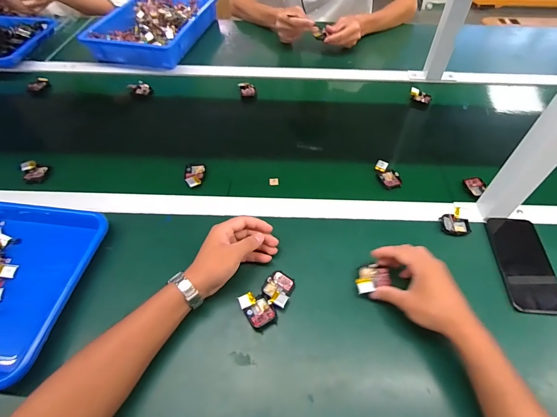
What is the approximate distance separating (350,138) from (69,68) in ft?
2.82

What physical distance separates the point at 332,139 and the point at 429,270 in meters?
0.85

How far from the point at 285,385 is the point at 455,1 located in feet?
2.56

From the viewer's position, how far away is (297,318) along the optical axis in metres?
0.45

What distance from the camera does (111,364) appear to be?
1.198 feet

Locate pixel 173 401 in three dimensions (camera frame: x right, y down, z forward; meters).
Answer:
(-0.122, 0.229, 0.387)

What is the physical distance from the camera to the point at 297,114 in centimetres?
114.1

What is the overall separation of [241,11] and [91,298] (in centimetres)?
90.3

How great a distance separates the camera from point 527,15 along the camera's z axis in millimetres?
2053

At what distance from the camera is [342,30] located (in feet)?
2.69

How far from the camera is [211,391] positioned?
39.6 cm

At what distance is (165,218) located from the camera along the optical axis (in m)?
0.54

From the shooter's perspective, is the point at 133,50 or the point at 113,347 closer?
the point at 113,347

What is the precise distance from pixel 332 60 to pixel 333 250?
0.63 metres

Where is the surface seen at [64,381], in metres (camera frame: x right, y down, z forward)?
(-0.220, 0.179, 0.346)

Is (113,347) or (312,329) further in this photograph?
(312,329)

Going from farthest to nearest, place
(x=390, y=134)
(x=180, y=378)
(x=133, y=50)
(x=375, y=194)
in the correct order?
1. (x=390, y=134)
2. (x=133, y=50)
3. (x=375, y=194)
4. (x=180, y=378)

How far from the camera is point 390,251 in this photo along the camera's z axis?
17.06 inches

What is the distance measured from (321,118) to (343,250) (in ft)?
2.46

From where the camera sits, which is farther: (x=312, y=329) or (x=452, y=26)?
(x=452, y=26)

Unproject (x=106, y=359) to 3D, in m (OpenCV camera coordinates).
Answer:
(-0.187, 0.166, 0.363)

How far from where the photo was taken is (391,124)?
1.11 m

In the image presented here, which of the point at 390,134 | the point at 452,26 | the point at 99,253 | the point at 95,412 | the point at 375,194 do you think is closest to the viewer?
the point at 95,412
